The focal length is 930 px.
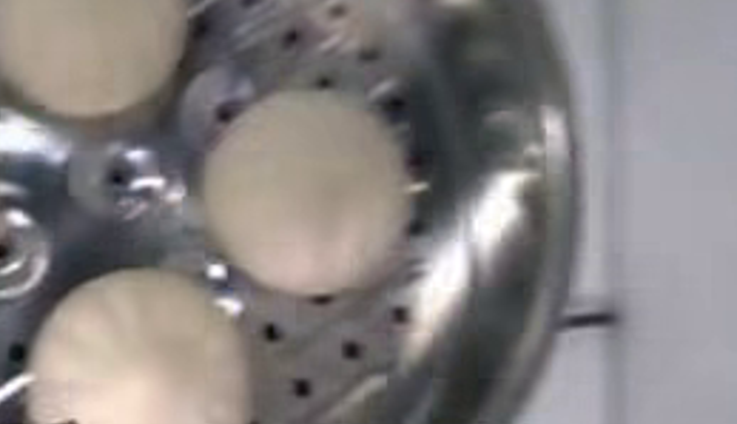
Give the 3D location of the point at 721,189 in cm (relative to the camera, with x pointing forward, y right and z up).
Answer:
(54.5, 18.8, 1.2)

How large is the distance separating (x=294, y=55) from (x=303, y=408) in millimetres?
141

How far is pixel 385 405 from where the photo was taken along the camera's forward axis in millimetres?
347

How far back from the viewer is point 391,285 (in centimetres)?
36.2

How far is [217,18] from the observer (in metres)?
0.373

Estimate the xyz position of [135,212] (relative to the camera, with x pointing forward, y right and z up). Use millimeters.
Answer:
(337, -87, 0)

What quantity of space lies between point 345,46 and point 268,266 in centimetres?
11.0

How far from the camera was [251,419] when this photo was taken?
331 millimetres

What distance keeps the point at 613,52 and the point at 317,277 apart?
1.203ft

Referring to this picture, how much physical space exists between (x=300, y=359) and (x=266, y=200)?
0.063 metres

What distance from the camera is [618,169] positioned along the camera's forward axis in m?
0.598

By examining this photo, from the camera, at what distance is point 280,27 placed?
1.250 ft

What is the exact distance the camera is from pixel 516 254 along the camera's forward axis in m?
0.312

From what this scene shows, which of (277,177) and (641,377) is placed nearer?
(277,177)

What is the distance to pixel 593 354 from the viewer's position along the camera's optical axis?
1.827ft

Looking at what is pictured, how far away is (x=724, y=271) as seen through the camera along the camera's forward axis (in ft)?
1.750

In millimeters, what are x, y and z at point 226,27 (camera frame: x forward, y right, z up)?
(373, -58, 75)

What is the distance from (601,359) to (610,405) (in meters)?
0.026

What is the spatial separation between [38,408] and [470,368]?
14.2 centimetres
